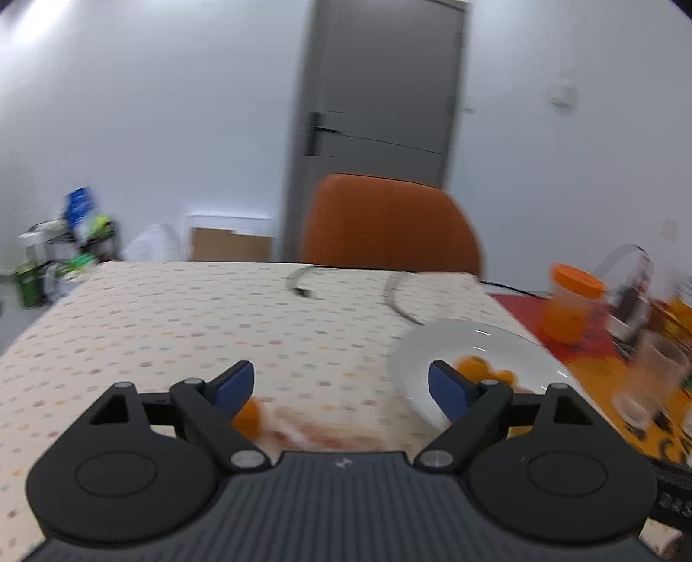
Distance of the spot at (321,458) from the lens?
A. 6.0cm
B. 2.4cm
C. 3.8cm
A.
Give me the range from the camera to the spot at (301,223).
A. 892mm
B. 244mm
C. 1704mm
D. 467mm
C.
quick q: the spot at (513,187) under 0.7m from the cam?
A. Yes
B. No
B.
